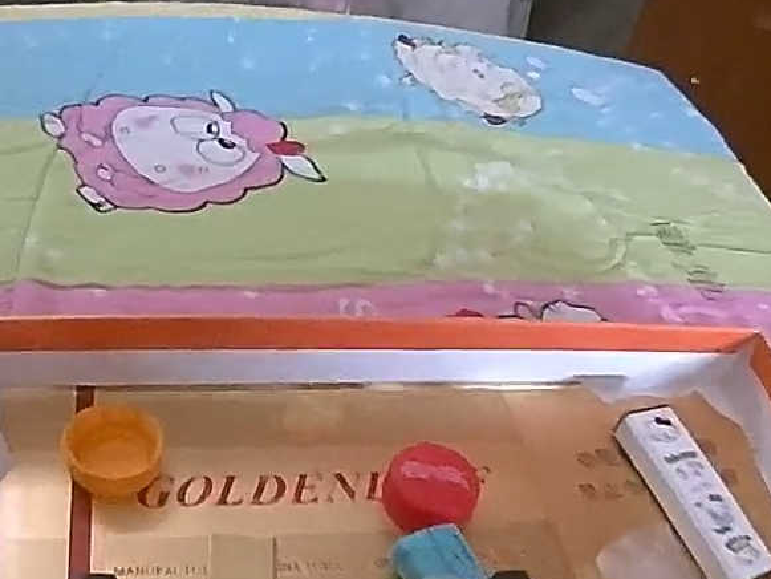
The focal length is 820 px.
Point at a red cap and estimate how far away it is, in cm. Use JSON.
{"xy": [433, 485], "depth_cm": 24.7}
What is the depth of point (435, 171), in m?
0.391
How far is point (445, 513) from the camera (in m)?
0.243
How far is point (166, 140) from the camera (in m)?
0.379
